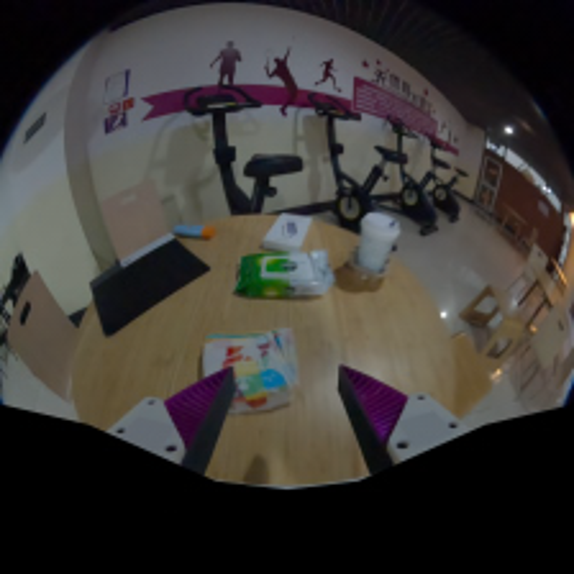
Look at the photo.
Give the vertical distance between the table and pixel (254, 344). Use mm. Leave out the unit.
49
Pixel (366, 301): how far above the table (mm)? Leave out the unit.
0
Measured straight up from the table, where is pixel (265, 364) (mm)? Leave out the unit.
55
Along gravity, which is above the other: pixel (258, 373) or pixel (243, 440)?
pixel (258, 373)
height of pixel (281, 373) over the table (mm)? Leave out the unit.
60
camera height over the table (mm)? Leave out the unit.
351
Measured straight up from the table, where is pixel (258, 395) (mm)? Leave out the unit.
44
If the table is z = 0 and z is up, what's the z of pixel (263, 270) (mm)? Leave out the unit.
37
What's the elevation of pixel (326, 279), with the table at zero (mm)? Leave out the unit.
41
